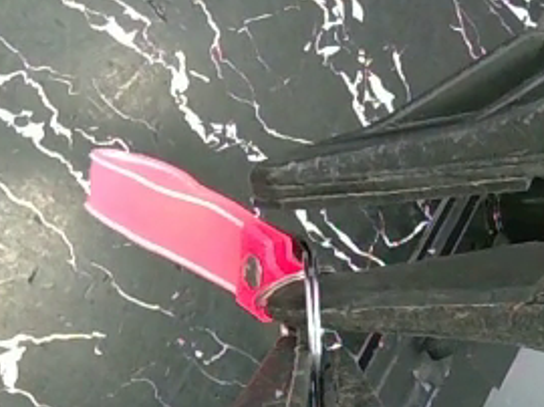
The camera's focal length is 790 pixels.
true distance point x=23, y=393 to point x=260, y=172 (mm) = 280
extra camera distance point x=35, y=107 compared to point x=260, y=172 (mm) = 233
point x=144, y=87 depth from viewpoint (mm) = 407
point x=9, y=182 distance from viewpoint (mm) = 372
